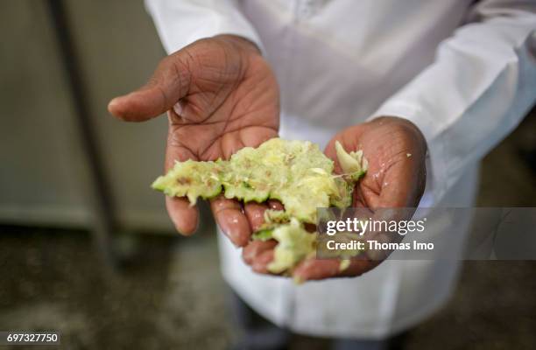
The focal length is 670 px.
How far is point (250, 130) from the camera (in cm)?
62.8
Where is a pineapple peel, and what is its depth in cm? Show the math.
Location: (274, 182)
Edge pixels: (155, 180), (351, 194)
Apparent span = sqrt((351 - 155)**2 + (194 - 180)**2) = 196 px
True span ~ 17.0 cm
Distance = focal length * true span / apparent span = 670 * 17.0 / 196 = 58.1 cm
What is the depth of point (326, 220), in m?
0.550
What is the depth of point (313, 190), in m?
0.577
